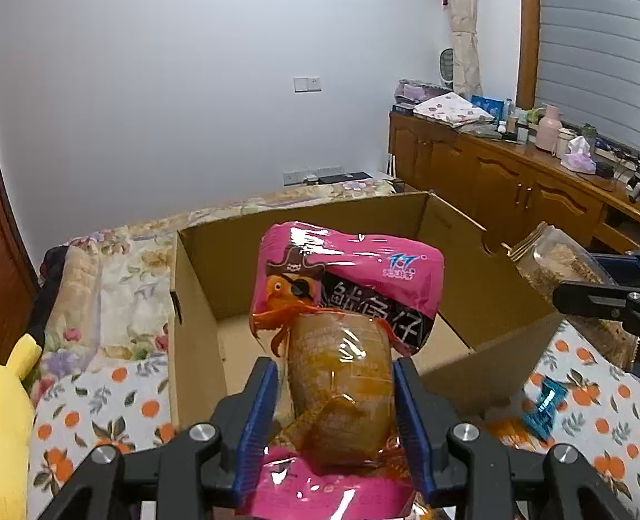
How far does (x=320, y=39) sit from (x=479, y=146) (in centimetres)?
111.0

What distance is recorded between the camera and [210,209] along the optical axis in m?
1.320

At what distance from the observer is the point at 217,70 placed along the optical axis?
5.333 ft

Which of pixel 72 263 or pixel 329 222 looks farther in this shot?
pixel 72 263

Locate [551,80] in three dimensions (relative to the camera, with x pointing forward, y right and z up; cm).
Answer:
(136.2, 124.4, 100.8)

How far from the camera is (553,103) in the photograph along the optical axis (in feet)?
4.604

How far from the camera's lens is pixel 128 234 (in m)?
1.126

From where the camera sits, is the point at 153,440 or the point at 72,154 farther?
the point at 72,154

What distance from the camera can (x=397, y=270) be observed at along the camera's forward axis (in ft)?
0.403

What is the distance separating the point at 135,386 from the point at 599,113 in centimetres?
198.7

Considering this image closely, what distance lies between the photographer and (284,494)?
0.081 m

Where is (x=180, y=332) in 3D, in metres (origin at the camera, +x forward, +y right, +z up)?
(0.224, -0.099, -0.050)

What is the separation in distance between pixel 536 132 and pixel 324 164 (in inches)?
52.23

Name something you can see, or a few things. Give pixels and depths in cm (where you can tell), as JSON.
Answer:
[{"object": "open cardboard box", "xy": [204, 298]}, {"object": "pink snack pack", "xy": [339, 348], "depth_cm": 10.7}, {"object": "orange-print sheet", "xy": [104, 426], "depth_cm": 25.8}, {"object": "wooden cabinet", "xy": [534, 192], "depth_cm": 125.6}]

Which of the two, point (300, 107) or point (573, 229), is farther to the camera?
point (300, 107)

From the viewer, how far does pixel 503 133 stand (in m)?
1.524

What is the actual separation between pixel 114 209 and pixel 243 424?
6.902 ft

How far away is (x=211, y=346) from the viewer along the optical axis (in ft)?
1.029
